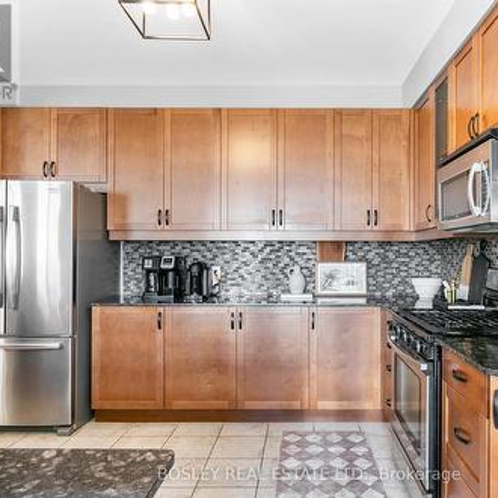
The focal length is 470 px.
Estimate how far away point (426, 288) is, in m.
3.55
